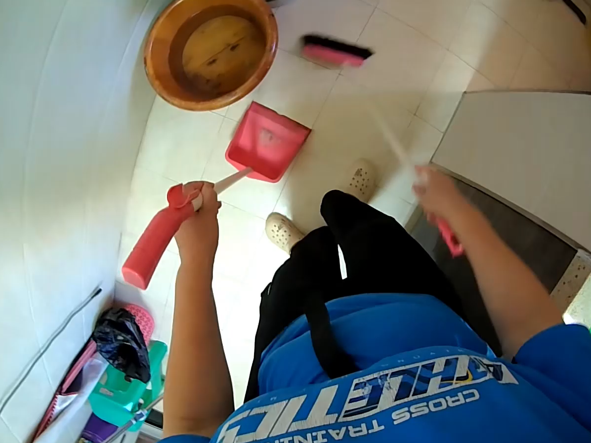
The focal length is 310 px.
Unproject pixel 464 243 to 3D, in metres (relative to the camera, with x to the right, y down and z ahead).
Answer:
(0.225, 0.026, 0.361)

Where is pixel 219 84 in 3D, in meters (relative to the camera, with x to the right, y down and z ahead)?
(-0.244, -0.443, 0.883)

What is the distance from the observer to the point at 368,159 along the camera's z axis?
1007 mm

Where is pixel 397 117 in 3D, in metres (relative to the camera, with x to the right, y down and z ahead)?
(0.345, -0.363, 0.965)

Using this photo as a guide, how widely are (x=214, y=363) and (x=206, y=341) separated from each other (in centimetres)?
2.7

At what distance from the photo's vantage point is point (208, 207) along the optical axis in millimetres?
374

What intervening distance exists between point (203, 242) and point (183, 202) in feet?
0.240

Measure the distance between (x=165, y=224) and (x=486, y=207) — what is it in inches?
29.09

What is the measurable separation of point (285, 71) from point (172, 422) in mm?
1016

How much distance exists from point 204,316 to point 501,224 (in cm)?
65.7

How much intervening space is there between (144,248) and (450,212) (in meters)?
0.379

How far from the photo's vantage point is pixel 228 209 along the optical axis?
3.908 ft

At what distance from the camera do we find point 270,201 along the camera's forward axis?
1.127 m

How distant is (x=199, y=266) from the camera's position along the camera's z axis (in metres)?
0.341

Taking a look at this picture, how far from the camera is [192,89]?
0.894 metres

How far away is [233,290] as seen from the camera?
48.65 inches

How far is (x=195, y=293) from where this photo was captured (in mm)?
329

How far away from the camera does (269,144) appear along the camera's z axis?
1041mm
